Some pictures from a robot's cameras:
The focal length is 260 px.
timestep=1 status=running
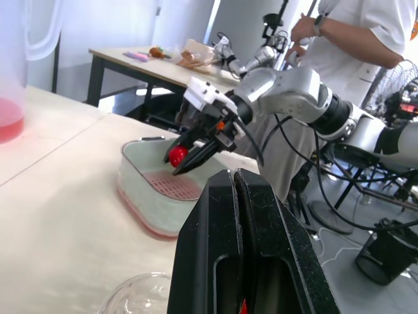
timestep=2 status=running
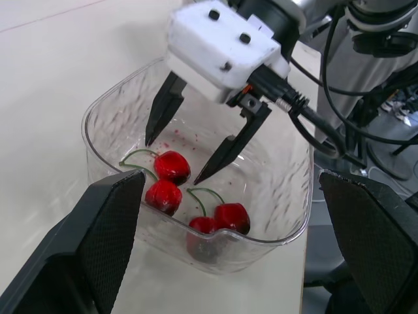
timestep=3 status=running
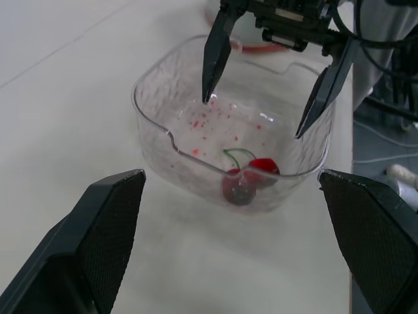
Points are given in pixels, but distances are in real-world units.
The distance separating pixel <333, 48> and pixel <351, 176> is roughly 13.6 cm.
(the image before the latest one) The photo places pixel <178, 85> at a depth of 20.2 cm.
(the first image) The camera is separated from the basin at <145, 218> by 32.9 cm.
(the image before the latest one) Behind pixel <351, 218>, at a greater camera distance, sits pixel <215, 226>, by 11.6 cm.
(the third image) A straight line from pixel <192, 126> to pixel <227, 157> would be 5.2 cm long.
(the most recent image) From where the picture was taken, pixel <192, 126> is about 27.6 cm away.
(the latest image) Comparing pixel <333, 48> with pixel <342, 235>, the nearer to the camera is pixel <342, 235>.
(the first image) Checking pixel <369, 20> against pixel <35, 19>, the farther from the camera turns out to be pixel <369, 20>.
